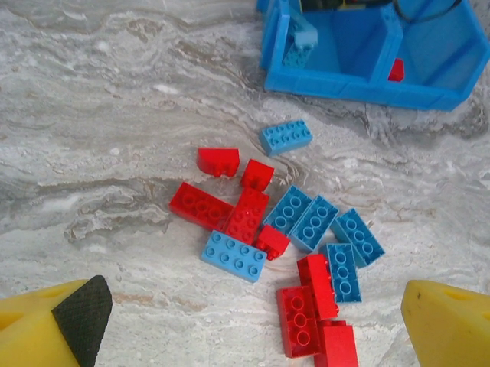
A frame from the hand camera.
Which of the image's two halves, right or left, should you print if you want the part of the bin seen at column 321, row 83 out of the print?
left
A stop to keep the red brick seen at column 200, row 205 from being shoved away by the gripper should go on which side of the red brick seen at column 200, row 205, right or left, in the camera's view?
left
